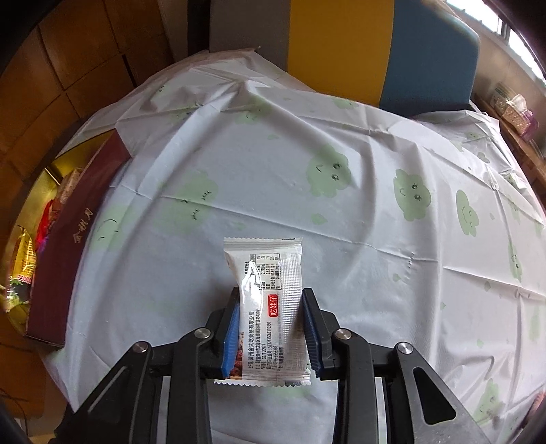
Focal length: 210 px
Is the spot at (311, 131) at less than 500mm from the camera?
Yes
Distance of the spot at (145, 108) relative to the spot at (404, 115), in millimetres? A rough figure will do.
About 836mm
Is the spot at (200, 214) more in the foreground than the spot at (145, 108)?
Yes
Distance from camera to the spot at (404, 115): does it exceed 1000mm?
No
